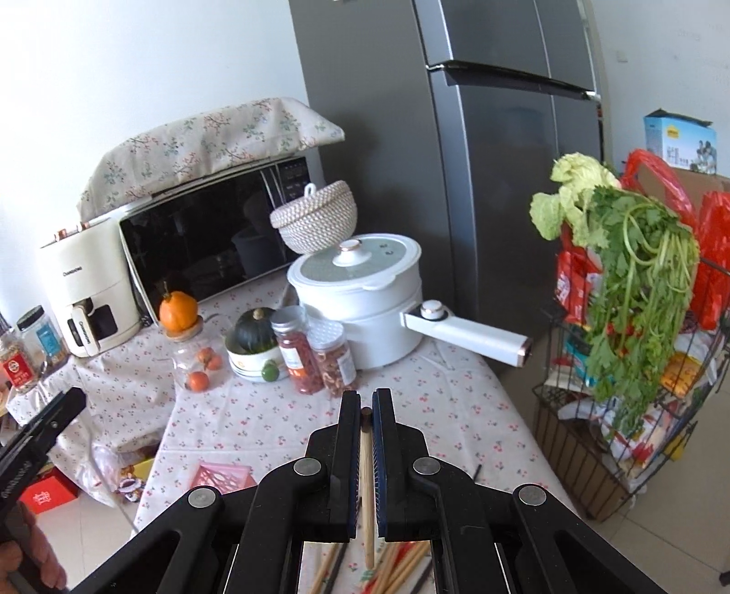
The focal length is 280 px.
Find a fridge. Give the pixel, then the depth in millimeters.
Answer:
(456,183), 653 millimeters

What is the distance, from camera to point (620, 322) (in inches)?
10.30

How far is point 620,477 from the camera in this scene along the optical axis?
38.3cm

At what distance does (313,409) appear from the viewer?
549mm

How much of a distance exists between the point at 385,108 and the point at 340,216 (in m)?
0.33

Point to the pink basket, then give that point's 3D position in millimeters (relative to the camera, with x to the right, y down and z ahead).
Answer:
(223, 475), at (-176, 207, 349)

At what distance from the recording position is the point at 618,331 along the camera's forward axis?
0.27m

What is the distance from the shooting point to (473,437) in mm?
440

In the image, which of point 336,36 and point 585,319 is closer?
point 585,319

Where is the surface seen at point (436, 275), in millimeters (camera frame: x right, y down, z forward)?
(176, -80, 831)

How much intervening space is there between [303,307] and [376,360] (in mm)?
158

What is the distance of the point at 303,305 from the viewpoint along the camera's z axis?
578 millimetres

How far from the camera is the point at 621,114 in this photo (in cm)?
178.6

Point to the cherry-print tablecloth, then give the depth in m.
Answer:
(255, 425), 0.531 m

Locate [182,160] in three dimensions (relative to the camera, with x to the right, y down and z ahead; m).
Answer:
(-0.377, -0.300, 0.568)

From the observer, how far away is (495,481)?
368 mm

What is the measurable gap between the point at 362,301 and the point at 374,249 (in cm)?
14.0

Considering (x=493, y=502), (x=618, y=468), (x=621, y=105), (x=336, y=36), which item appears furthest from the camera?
(x=621, y=105)

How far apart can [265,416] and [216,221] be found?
0.43 metres

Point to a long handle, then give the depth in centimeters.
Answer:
(475,337), 47.5 centimeters

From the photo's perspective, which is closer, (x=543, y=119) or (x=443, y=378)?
(x=443, y=378)

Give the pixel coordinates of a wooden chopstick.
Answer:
(367,480)
